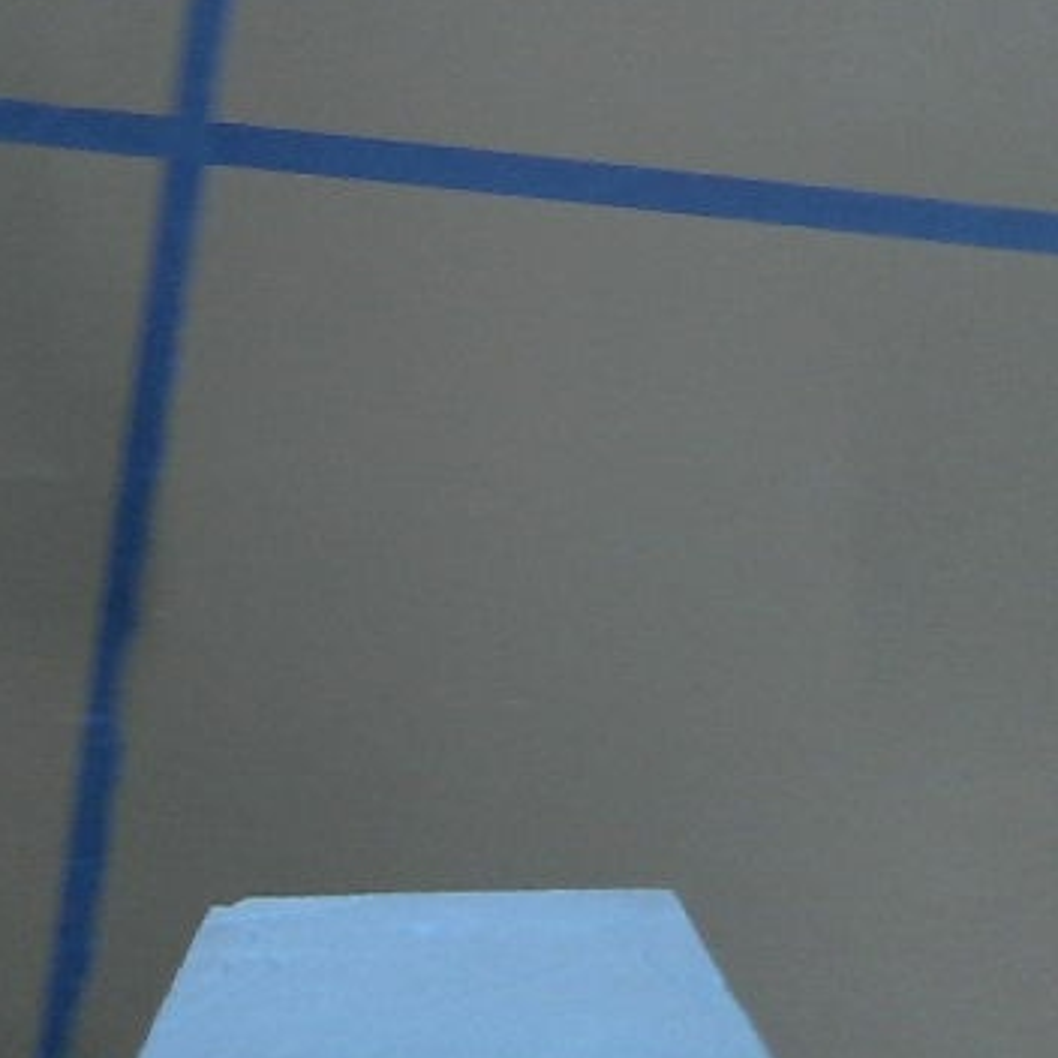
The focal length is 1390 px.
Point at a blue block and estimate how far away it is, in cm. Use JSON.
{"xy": [380, 1035], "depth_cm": 13.9}
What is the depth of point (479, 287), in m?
0.333
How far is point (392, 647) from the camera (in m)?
0.332
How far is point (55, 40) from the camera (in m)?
0.330
